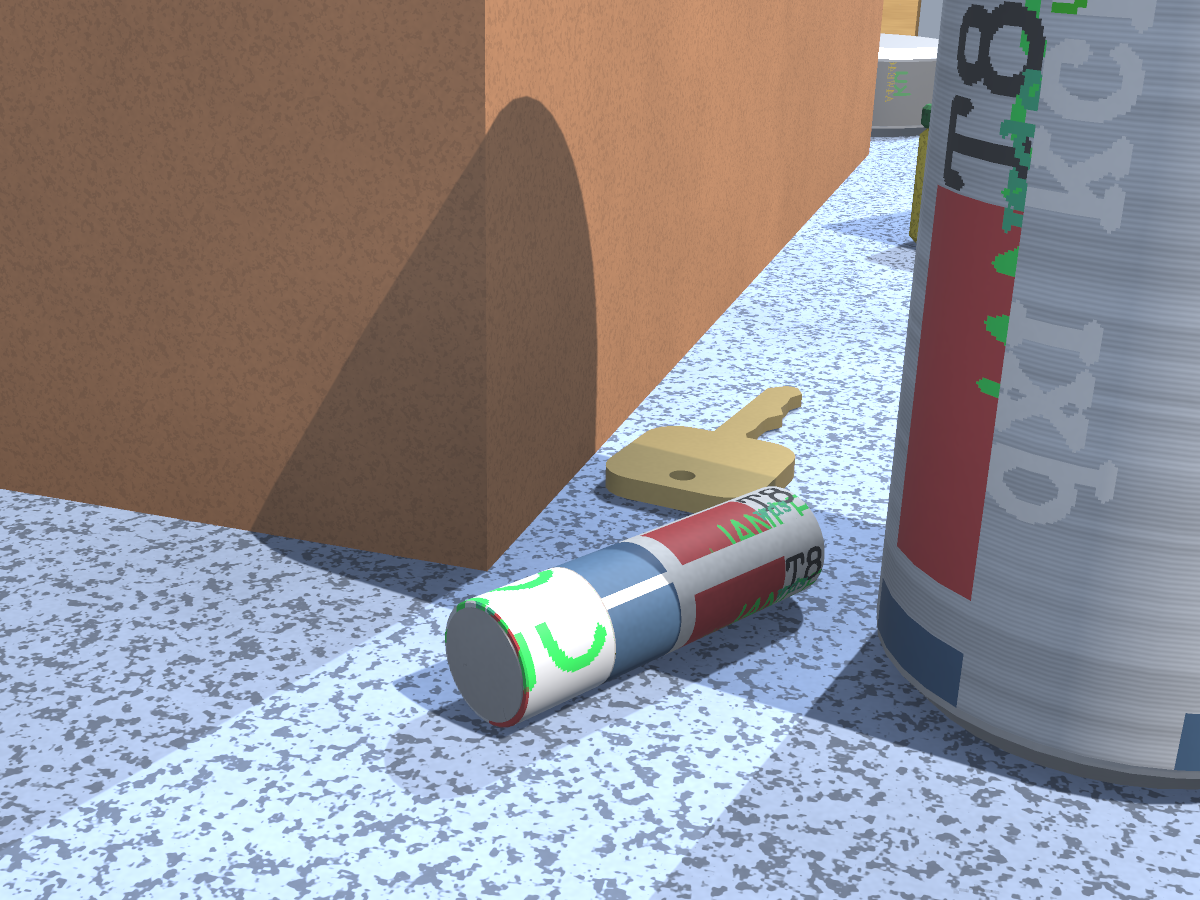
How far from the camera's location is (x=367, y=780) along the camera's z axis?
141mm

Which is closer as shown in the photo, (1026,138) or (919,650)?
(1026,138)

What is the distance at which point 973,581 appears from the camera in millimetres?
142

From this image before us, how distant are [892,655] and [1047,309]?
0.155 ft

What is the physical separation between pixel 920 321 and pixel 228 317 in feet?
0.302

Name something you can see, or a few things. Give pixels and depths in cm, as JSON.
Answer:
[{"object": "key", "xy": [707, 458], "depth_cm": 21.8}]

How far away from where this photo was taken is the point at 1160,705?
13.6 cm

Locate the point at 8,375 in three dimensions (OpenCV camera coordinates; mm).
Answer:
(-85, -11, 200)

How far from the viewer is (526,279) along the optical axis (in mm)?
186

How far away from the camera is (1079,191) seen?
0.124 m

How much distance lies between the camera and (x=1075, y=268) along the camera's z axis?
0.414 ft

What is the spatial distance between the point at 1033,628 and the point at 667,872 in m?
0.044

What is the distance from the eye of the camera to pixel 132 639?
167 mm

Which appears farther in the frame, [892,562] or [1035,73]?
[892,562]

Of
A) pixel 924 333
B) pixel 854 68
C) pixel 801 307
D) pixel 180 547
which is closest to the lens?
pixel 924 333

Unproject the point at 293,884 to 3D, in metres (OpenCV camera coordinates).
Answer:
(-0.028, 0.039, 0.126)

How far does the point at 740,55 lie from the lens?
0.292 meters

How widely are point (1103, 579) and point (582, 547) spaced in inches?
3.13
